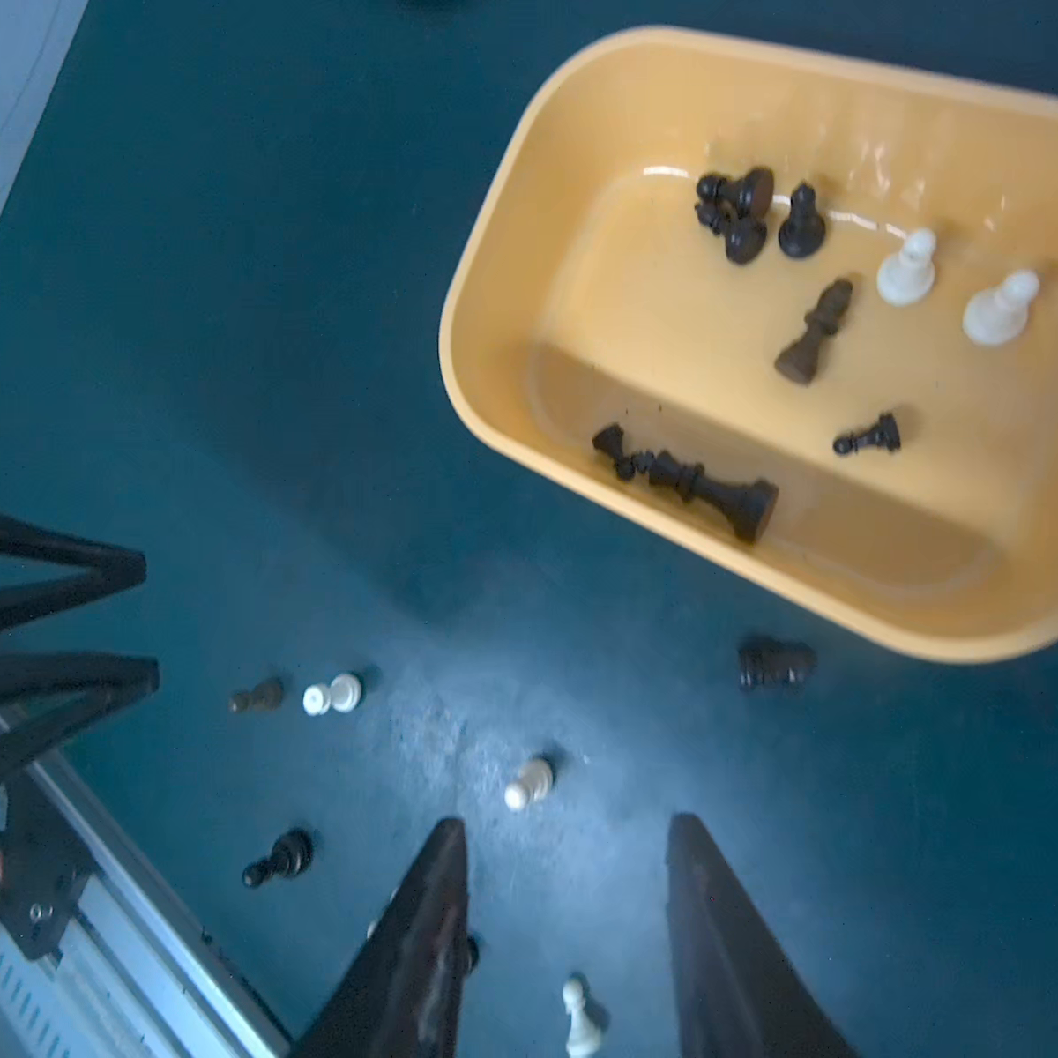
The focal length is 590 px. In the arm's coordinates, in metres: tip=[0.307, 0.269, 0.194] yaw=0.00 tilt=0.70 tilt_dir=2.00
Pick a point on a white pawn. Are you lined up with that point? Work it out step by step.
White pawn: pixel (530, 783)
Where the gripper would land if it went straight down: (684, 708)
Offset right in the image ≈ -0.070 m
Offset up in the image ≈ -0.033 m
Image right, in the arm's axes = (cos(yaw), sin(yaw)) = (cos(0.00), sin(0.00)) = (1.000, 0.000)
Image up, in the arm's axes = (-sin(yaw), cos(yaw)) = (0.000, 1.000)
Move = offset right * image right + offset up * image up = -0.070 * (1.000, 0.000) + (-0.033) * (0.000, 1.000) = (-0.070, -0.033) m
Target = tip + move = (0.307, 0.269) + (-0.070, -0.033) = (0.237, 0.236) m
Length of the move = sqrt((-0.070)^2 + (-0.033)^2) = 0.077 m
Lined up (within 0.02 m)? 0.077 >= 0.02, so no
